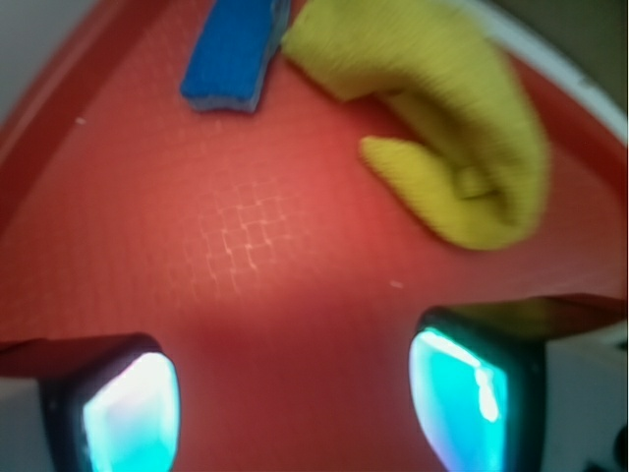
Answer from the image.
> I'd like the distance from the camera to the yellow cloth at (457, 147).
123 mm
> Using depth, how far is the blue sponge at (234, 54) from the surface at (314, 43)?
34 mm
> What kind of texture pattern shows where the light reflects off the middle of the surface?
A woven, grid-like texture
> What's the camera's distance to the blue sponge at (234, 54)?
131 mm
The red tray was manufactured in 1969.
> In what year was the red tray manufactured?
The red tray was manufactured in 1969.
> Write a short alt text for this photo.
A gripper's view of a folded yellow cloth and a blue block on a red surface.
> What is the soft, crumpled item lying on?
A red surface
